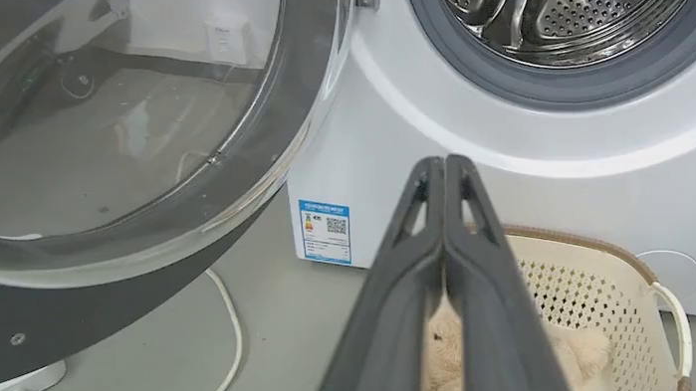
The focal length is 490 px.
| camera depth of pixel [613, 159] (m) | 0.510 |
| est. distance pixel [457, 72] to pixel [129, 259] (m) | 0.361 |
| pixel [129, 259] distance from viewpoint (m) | 0.295 |
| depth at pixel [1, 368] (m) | 0.345 |
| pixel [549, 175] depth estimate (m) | 0.538 |
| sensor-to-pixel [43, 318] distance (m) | 0.341 |
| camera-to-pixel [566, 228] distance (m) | 0.576 |
